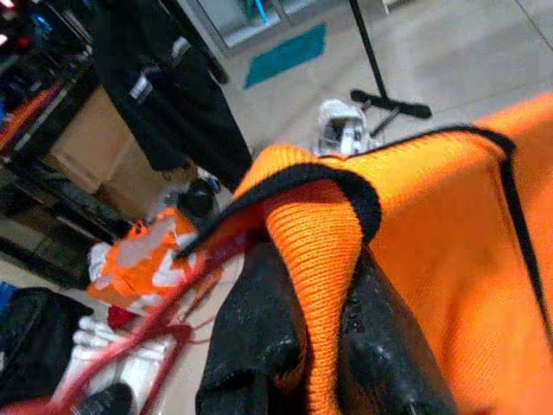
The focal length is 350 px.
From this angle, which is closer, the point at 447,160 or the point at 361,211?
the point at 361,211

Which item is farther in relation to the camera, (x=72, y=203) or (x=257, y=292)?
(x=72, y=203)

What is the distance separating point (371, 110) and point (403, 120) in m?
0.15

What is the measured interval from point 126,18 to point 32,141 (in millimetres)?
548

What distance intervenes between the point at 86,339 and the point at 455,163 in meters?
1.46

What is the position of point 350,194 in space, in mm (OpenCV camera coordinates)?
(15, -2, 72)

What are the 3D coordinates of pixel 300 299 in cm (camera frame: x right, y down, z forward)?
(0.4, 1.7, 6.2)

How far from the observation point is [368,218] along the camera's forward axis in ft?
0.24

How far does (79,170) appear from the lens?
3.951 ft

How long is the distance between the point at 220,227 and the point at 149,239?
1061mm

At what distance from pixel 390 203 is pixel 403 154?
18 mm

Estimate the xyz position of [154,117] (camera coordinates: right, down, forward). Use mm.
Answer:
(-282, -203, 806)

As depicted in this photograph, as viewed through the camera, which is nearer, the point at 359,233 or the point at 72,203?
the point at 359,233

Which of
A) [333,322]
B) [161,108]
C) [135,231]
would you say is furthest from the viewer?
[135,231]

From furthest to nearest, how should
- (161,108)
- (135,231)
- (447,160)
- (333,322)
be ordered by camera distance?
(135,231) → (161,108) → (447,160) → (333,322)

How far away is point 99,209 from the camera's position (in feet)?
4.04

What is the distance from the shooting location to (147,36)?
845 millimetres

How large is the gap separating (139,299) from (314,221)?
3.791ft

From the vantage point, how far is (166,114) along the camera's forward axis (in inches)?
32.81

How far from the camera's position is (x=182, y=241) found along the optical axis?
106.3cm

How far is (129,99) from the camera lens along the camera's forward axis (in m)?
0.77

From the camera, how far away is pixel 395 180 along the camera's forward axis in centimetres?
9.5

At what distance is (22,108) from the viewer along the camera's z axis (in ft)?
4.01
